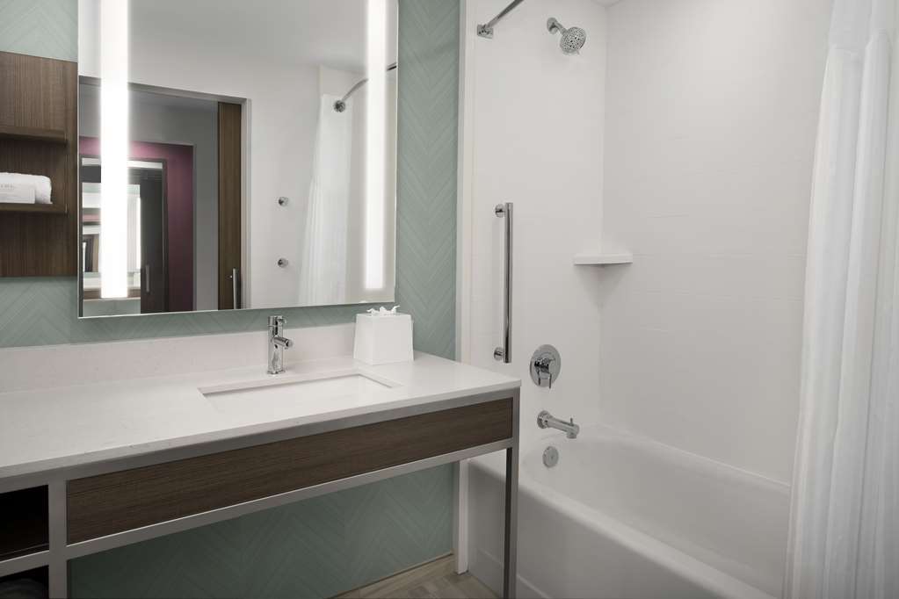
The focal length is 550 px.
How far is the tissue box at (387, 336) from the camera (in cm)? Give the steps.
Edges: (354, 336), (412, 336)
Actual span ≈ 18.1 cm
Span in pixels = 412 - 354 = 58 px
Distance from the camera = focal length · actual span / span in pixels = 550 · 18.1 / 58 = 171.6 cm
